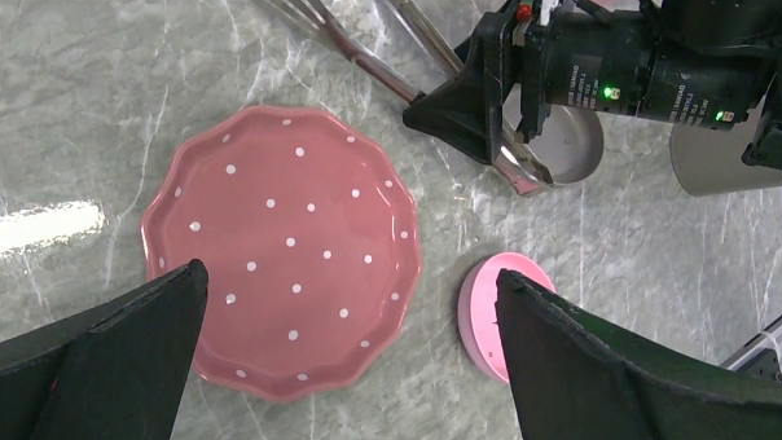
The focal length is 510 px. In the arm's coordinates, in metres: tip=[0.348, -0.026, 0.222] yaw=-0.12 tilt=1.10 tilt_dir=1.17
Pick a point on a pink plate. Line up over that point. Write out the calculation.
Pink plate: pixel (291, 207)
Where the gripper would land: (208, 284)
Error right in the image ~ 0.052 m
Error up in the image ~ 0.055 m
Image right, in the arm's axes = (cos(yaw), sin(yaw)) = (cos(-0.12), sin(-0.12)) = (0.993, -0.120)
Image up, in the arm's axes = (-sin(yaw), cos(yaw)) = (0.120, 0.993)
Move = error right * image right + error up * image up = 0.052 * (0.993, -0.120) + 0.055 * (0.120, 0.993) = (0.058, 0.048) m
New position = tip + move = (0.348, -0.026) + (0.058, 0.048) = (0.406, 0.022) m
Length of the move = sqrt(0.058**2 + 0.048**2) = 0.075 m
Lined up before moving (within 0.02 m)? 0.075 >= 0.02, so no
